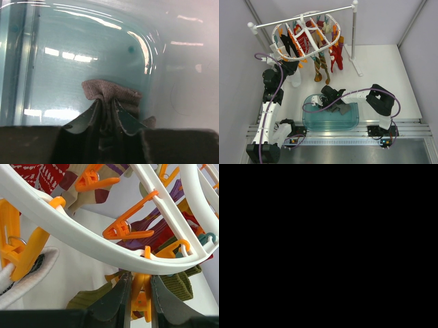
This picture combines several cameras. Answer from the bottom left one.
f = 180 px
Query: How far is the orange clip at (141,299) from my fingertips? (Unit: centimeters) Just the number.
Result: 2.6
